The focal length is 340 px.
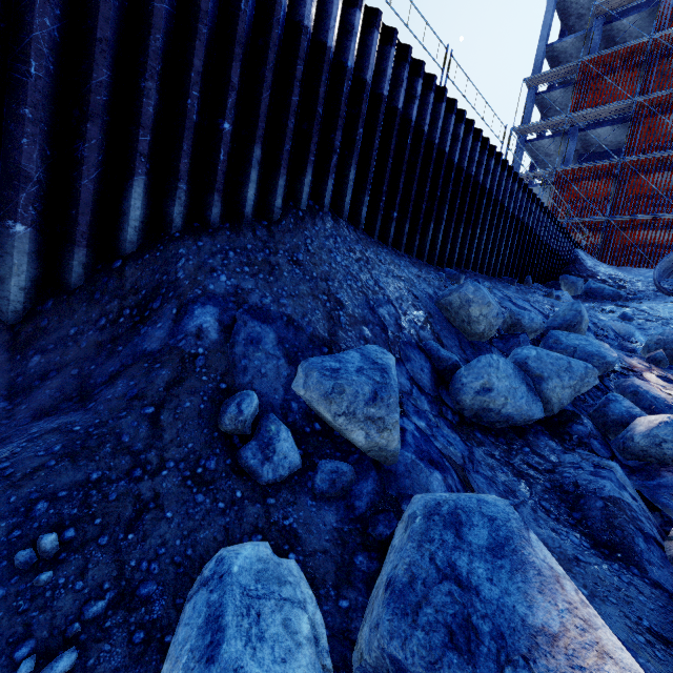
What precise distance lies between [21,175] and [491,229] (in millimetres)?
11252

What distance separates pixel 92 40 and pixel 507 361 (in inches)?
252

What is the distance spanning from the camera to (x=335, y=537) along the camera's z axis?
8.02 feet

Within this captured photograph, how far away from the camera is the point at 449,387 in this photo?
4.81 metres

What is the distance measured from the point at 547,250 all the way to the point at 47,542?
17.8 meters

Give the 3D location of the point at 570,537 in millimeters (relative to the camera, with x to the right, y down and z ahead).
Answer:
(2167, 1865, 3117)

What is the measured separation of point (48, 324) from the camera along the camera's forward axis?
373cm

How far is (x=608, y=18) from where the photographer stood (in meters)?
29.8

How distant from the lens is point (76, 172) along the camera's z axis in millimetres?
3811

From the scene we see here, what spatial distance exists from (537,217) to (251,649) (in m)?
16.0

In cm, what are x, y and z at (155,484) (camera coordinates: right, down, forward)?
(-132, 108, 246)

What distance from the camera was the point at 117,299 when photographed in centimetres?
394

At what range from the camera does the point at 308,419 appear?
3.40m

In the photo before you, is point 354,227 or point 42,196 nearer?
point 42,196

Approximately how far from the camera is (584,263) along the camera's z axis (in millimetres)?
17203

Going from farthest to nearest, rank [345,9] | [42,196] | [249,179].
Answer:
[345,9], [249,179], [42,196]

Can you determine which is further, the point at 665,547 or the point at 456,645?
the point at 665,547

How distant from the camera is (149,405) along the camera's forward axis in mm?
2963

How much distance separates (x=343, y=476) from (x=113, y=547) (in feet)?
5.36

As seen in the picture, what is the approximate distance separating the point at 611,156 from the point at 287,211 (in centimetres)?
3583

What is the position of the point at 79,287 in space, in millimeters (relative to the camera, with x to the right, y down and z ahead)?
(-3037, -578, 3975)

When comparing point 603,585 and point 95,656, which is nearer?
point 95,656

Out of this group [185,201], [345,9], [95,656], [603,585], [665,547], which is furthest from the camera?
[345,9]
